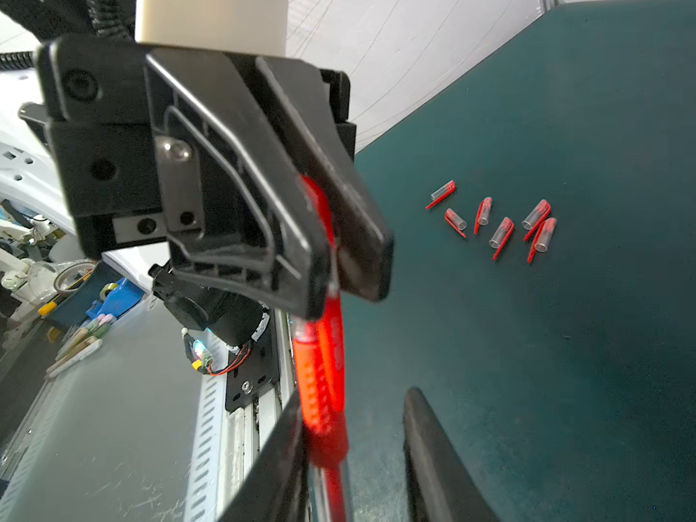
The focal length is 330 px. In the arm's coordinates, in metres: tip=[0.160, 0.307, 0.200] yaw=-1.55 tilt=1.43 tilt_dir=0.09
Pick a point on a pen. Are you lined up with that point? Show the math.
Pen: pixel (313, 393)
Where the gripper would land, going straight down: (353, 410)
Offset right in the picture ≈ 0.002 m
Offset up in the picture ≈ -0.008 m (as if seen from straight overhead; perspective puts the point's pixel above the landing spot)
Picture right, in the arm's axes = (cos(yaw), sin(yaw)) = (cos(-1.55), sin(-1.55)) = (0.021, -1.000)
Picture up, in the arm's axes = (-sin(yaw), cos(yaw)) = (1.000, 0.021)
Move = offset right × picture right + offset up × picture up = 0.002 × (0.021, -1.000) + (-0.008) × (1.000, 0.021) = (-0.008, -0.002) m
Goal = tip + move = (0.160, 0.307) + (-0.008, -0.002) = (0.152, 0.305) m
Distance to move = √((-0.008)² + (-0.002)²) = 0.008 m
Lined up (within 0.02 m)? 0.008 < 0.02, so yes
